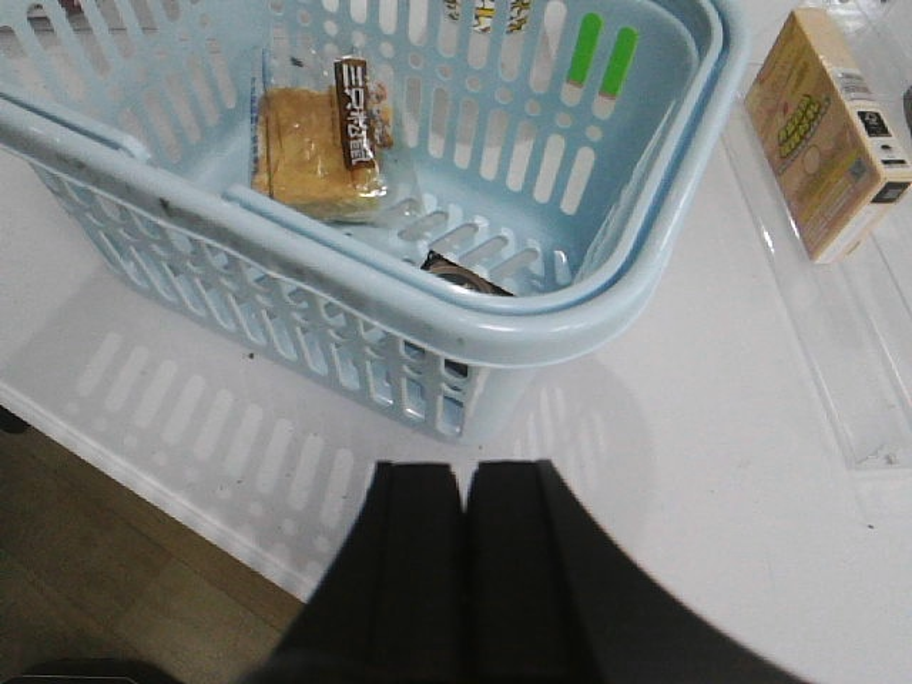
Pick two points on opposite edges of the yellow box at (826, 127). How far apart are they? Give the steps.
Real size ~ 8.6 cm
Opposite edges: (767, 161), (877, 100)
Apparent size = sqrt((877 - 767)**2 + (161 - 100)**2) = 126 px
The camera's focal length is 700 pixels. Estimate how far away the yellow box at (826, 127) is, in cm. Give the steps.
Depth = focal length * real size / apparent size = 700 * 8.6 / 126 = 47.8 cm
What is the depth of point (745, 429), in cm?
41.1
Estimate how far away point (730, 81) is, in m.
0.283
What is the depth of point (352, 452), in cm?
38.6
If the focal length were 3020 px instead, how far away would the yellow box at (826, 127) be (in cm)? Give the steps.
Depth = focal length * real size / apparent size = 3020 * 8.6 / 126 = 206.1 cm
